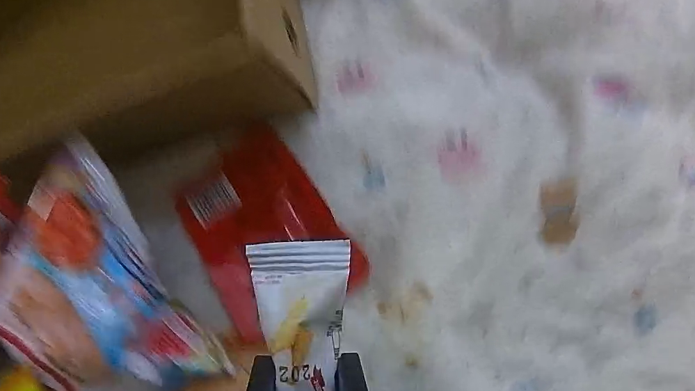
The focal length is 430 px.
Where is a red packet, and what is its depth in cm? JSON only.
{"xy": [259, 197], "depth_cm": 20.3}
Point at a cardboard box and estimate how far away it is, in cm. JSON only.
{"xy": [128, 8], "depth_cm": 24.6}
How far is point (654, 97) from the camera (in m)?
0.144
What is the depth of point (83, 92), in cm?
25.2
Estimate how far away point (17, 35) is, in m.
0.276
